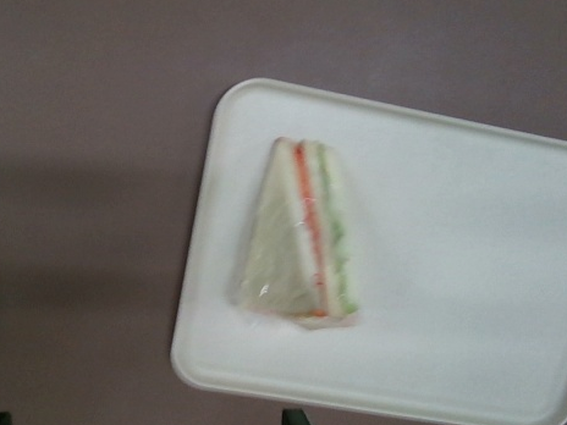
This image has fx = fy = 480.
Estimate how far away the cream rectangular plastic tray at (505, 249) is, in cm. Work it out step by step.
Real size ~ 26.8 cm
Edge pixels: (374, 412), (428, 115)
Apparent size = sqrt((428 - 374)**2 + (412 - 115)**2) = 302 px
Distance from the camera = focal length * real size / apparent size = 480 * 26.8 / 302 = 42.6 cm
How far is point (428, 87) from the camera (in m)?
0.377
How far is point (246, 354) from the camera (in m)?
0.422
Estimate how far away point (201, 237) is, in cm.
39.8
